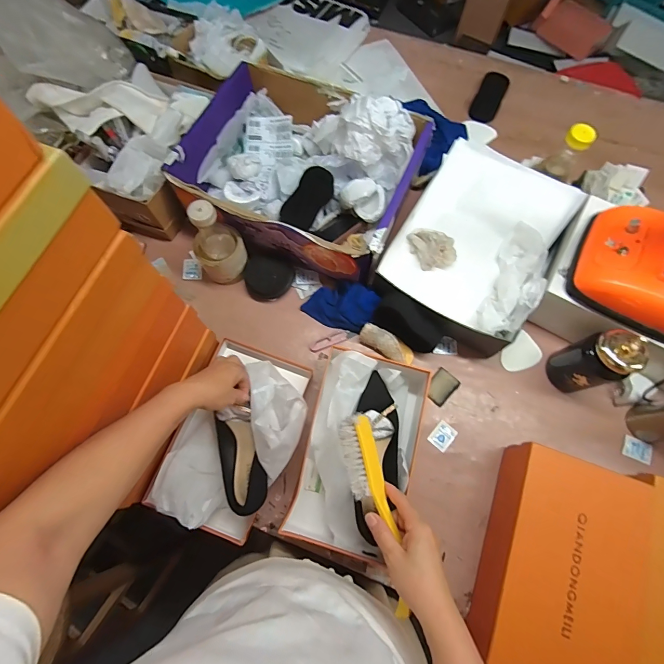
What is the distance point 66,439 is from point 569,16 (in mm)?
2487

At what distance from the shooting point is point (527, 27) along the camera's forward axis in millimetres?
1852

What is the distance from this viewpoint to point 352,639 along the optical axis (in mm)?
343

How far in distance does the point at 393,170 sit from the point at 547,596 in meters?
0.710

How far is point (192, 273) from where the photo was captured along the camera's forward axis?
0.738 metres

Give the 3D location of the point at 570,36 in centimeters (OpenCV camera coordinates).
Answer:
(113.6, -140.8, 175.0)

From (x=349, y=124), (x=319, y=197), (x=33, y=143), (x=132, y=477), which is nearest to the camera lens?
(x=33, y=143)

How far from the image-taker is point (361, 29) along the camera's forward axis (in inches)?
36.86

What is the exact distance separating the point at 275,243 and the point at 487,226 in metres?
0.393

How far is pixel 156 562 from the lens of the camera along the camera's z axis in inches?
43.12

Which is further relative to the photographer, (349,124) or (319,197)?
(319,197)

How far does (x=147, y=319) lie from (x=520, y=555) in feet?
1.878

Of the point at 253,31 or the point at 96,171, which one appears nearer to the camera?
the point at 96,171

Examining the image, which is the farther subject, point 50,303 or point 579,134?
point 579,134

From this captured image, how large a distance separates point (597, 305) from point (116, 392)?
0.690 metres

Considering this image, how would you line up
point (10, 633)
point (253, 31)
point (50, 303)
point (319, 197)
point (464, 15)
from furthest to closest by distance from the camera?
point (464, 15)
point (253, 31)
point (319, 197)
point (50, 303)
point (10, 633)

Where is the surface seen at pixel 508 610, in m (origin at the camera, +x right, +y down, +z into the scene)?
(0.227, 0.358, 0.472)

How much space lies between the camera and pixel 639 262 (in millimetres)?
543

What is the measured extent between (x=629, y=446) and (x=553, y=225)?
402 millimetres

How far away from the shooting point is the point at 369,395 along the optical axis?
62.8 centimetres

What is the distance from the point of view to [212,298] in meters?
0.722

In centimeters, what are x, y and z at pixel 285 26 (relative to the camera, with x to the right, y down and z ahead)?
(-11.8, -77.9, 93.6)

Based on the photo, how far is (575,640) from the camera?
46.4 cm
